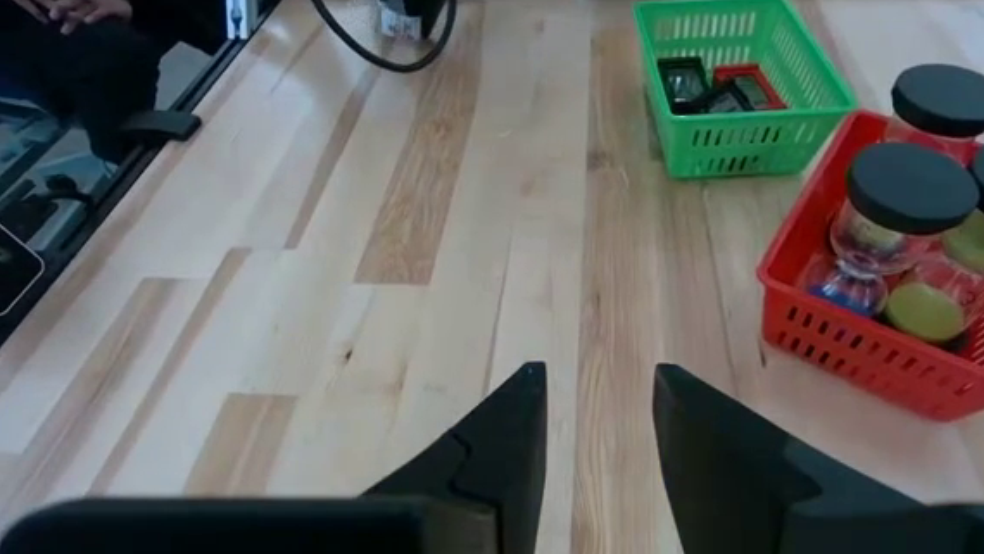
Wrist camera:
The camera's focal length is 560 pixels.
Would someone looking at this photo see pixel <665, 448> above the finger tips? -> no
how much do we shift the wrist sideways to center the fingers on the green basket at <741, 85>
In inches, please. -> right 5.2
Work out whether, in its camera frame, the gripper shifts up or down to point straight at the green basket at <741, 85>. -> up
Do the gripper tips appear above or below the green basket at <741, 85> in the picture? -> below
